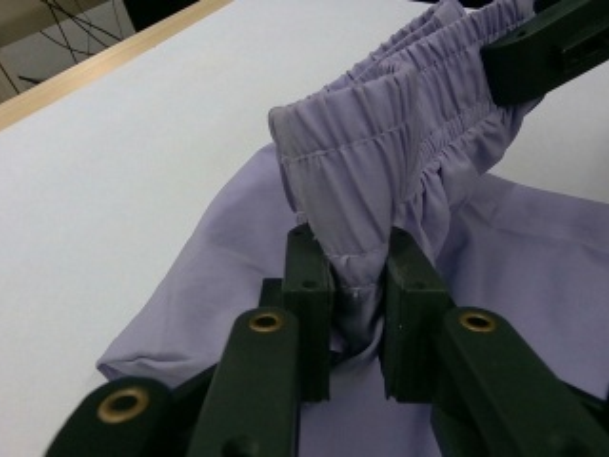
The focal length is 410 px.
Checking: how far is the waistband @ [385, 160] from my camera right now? 3.4 inches
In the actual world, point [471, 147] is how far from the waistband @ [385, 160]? 2.5 inches
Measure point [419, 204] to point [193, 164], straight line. 8.1 inches
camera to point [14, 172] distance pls 11.9 inches
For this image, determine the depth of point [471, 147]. 5.3 inches
